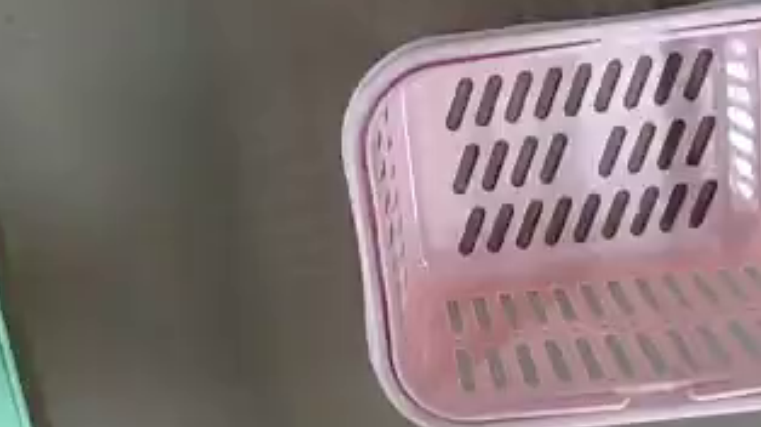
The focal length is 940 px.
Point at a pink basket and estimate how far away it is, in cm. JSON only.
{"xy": [665, 214], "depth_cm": 58.9}
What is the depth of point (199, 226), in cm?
60.8
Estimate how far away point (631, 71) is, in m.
0.57
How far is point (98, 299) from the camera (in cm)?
62.5
